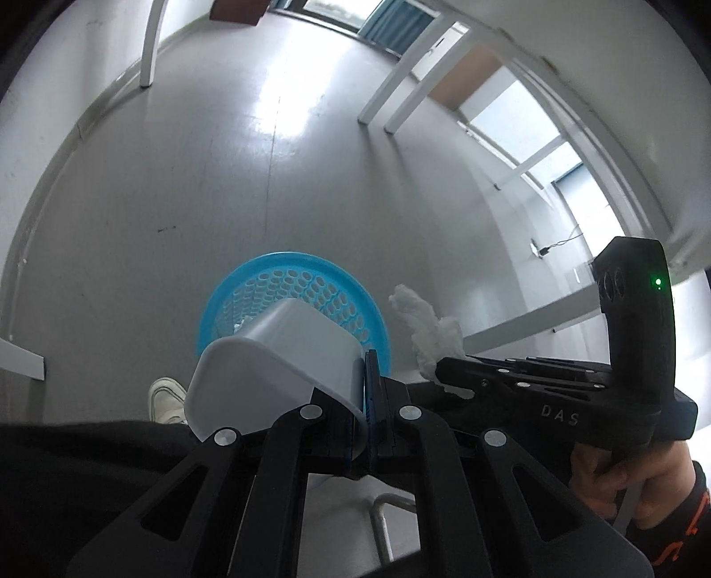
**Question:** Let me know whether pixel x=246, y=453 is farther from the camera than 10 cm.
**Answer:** no

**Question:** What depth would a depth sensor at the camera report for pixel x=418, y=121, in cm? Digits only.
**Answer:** 142.2

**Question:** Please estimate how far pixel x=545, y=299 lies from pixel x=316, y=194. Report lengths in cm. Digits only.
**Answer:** 145.1

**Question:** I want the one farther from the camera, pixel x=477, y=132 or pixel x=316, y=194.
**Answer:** pixel x=477, y=132

